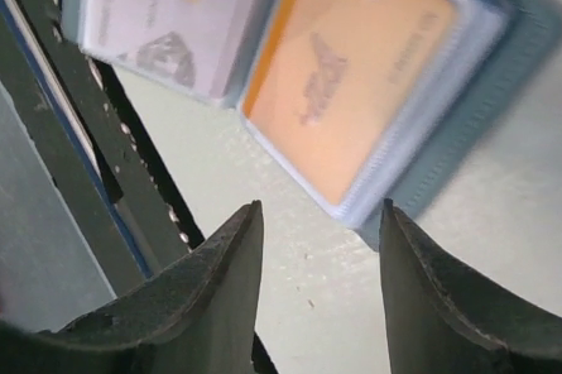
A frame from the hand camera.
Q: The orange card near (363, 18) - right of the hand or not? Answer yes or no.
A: Yes
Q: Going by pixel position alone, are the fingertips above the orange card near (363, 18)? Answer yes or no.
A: No
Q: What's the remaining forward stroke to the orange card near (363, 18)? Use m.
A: ~0.051 meters
